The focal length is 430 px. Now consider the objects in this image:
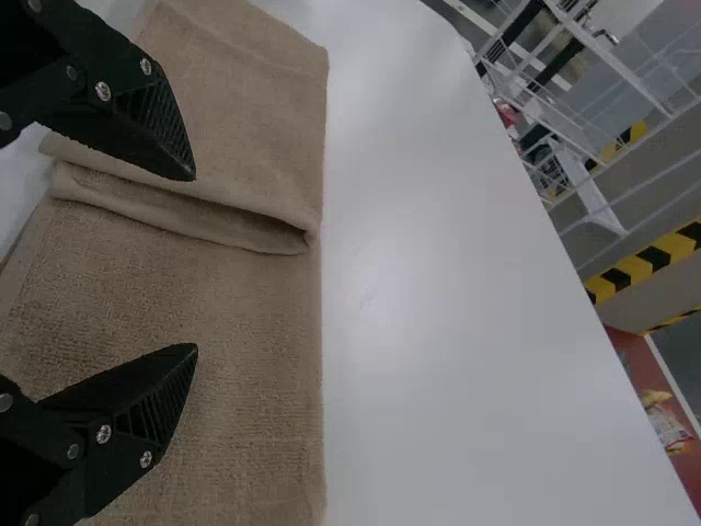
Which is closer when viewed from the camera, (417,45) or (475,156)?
(475,156)

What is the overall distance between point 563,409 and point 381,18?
26.43 inches

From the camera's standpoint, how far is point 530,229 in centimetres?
56.9

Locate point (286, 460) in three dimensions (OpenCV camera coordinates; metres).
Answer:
(-0.036, 0.106, 0.226)

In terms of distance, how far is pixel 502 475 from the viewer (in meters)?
0.302

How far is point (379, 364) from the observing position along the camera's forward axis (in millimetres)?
301

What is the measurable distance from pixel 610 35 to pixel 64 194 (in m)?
10.086

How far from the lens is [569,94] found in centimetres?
258.0

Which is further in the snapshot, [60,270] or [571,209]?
[571,209]

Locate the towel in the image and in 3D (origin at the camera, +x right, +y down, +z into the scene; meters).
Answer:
[252,341], at (-0.061, 0.048, 0.257)

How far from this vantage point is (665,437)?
158.7 cm

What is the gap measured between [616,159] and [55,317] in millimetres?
2073

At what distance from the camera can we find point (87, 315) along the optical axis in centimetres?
21.5

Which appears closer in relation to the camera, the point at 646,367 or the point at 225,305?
the point at 225,305

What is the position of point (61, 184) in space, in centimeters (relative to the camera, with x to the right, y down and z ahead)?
(-16.2, -4.2, 23.6)

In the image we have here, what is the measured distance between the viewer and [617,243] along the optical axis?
2.075 m

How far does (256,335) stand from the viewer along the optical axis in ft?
0.852

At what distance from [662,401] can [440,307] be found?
185.0 cm
